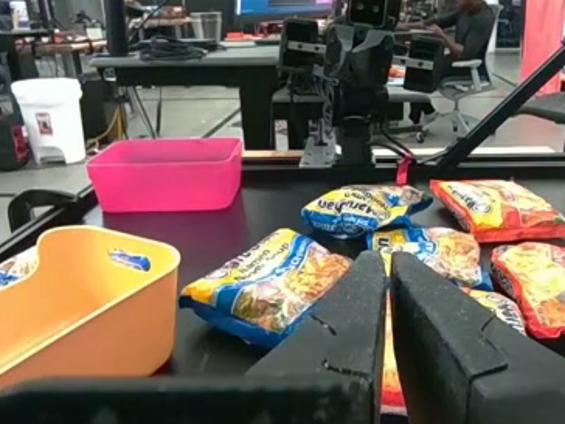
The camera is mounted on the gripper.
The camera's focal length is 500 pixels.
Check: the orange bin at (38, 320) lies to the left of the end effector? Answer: yes
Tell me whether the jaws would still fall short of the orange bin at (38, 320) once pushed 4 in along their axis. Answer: yes
